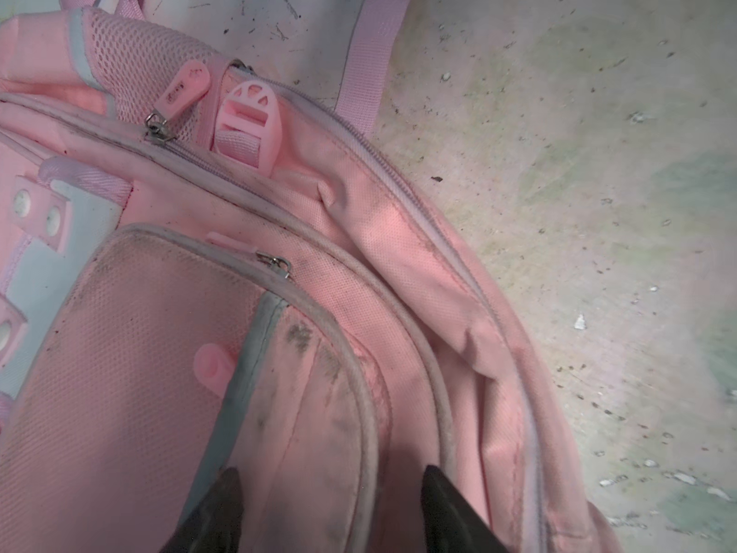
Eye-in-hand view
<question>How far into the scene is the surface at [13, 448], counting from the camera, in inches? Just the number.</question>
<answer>4.2</answer>
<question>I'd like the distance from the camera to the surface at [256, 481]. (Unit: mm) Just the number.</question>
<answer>92</answer>
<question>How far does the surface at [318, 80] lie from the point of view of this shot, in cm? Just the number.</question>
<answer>19.5</answer>
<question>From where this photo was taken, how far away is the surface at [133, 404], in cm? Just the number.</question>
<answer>10.5</answer>
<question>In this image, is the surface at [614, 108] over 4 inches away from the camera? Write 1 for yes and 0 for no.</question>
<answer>1</answer>
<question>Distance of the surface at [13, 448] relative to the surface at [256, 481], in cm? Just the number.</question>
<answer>11.5</answer>
